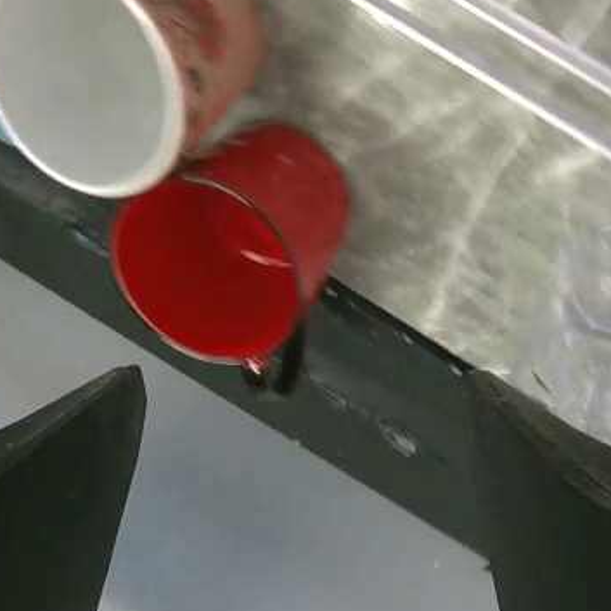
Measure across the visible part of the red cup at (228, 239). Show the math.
Actual size ≈ 8.8 cm
Opposite edges: (124, 204), (326, 273)
Size in pixels = √((326 − 124)² + (273 − 204)²) = 213 px
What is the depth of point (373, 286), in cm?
36.0
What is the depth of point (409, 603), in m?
0.49
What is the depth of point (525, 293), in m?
0.33
